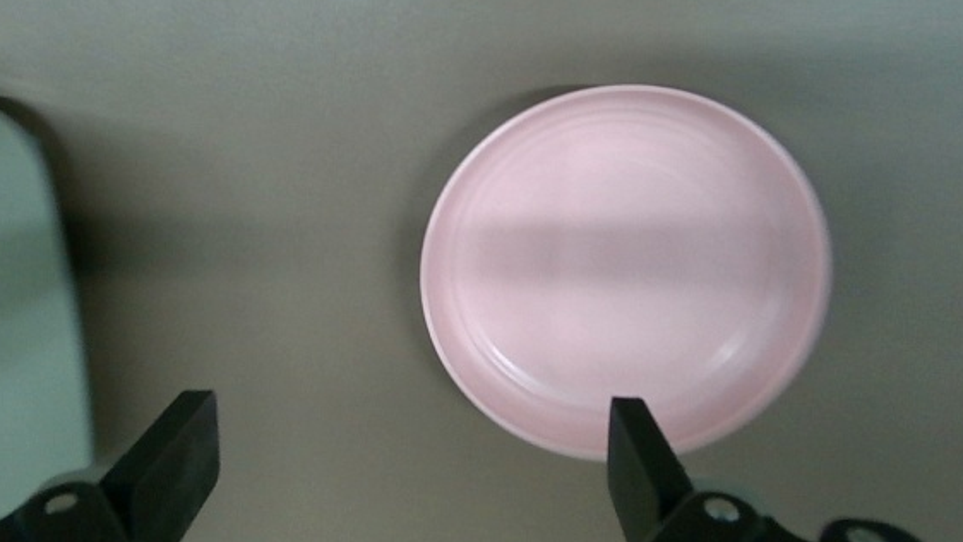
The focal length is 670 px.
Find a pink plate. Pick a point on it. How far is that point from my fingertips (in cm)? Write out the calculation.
Where the fingertips would meet: at (414, 432), depth ≈ 16.4 cm
Pink plate: at (628, 242), depth ≈ 34.8 cm
Forward = object depth - fingertip depth = 34.8 - 16.4 = 18.4 cm
Right of the fingertips ≈ 10.0 cm
Down from the fingertips ≈ -3.0 cm
Straight-line distance = √(forward² + right² + down²) = √(18.4² + 10.0² + (-3.0)²) = 21.2 cm
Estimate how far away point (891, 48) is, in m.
0.32
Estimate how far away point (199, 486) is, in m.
0.14
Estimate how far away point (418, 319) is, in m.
0.37
